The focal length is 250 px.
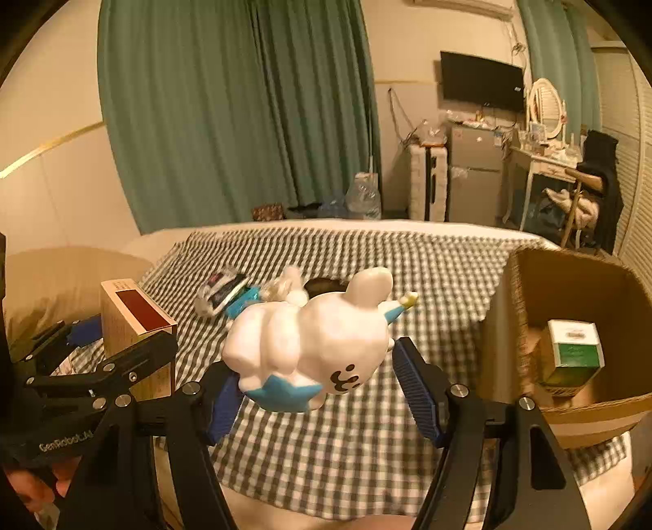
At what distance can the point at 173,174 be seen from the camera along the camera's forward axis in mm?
1046

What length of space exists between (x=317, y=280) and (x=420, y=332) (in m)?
0.192

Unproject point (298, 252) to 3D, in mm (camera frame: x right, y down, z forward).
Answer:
(-64, -48, 581)

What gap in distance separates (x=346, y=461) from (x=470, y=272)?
1.325ft

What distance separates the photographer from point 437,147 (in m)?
1.410

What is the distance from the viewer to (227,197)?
1482mm

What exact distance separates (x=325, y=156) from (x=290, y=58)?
39.53 inches

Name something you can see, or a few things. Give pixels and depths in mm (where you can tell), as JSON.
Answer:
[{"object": "tan box", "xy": [137, 332], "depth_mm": 105}, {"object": "cardboard carton", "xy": [571, 326]}]

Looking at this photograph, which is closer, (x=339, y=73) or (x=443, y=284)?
(x=443, y=284)

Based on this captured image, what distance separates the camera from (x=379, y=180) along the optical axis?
2030 mm

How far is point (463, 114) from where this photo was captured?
1.450 m

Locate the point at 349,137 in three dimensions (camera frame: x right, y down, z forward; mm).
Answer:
(202, -1148, 1906)

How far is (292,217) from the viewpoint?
6.728ft

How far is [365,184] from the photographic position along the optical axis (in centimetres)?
161.0

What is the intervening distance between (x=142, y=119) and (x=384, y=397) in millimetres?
1356

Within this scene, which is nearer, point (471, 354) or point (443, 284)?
point (471, 354)

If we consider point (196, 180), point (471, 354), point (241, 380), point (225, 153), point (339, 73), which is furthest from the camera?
point (339, 73)

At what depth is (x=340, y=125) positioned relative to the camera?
1864mm
